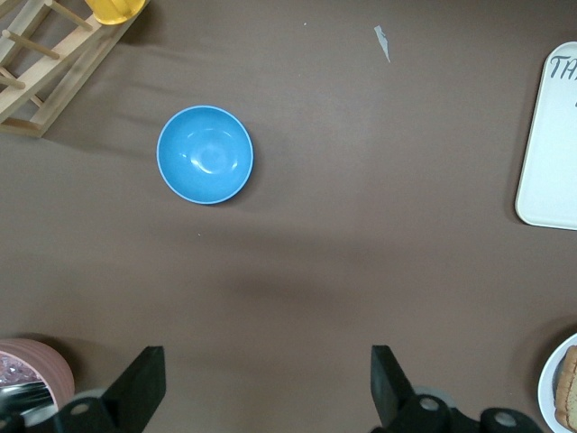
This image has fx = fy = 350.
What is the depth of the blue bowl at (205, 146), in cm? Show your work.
Real size: about 13.7 cm
Edge pixels: (205, 105), (205, 204)
Apparent size = 204 - 105 = 99 px
Distance from the camera = focal length * real size / apparent size = 350 * 13.7 / 99 = 48.4 cm
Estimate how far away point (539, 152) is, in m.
0.515
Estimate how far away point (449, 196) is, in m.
0.531
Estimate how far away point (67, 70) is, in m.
0.511
